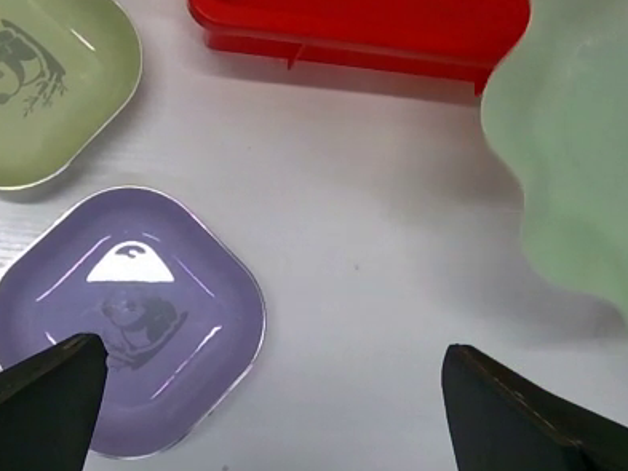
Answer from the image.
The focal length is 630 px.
Please report the distance between the lens and point (574, 203). Report lengths in centimetres. Format: JSON
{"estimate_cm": 33.5}
Guess how far point (502, 292) is from the lens. Report lengths in centimetres. Format: JSON
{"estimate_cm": 47.4}
For this image, is point (200, 324) less than 20 centimetres away from the camera? Format: JSON
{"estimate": false}
